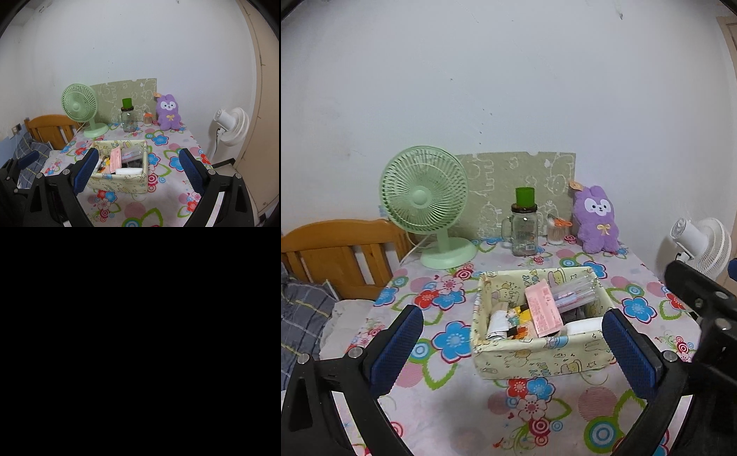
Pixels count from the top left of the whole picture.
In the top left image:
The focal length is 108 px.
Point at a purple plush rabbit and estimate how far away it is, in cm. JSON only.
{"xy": [168, 112], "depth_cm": 57.7}
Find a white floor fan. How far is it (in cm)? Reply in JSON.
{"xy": [230, 125], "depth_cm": 52.0}
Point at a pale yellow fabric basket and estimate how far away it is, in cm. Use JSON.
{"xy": [120, 183], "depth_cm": 24.0}
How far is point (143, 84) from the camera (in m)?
0.64
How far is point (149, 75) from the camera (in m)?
0.61
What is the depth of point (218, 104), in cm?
66.1
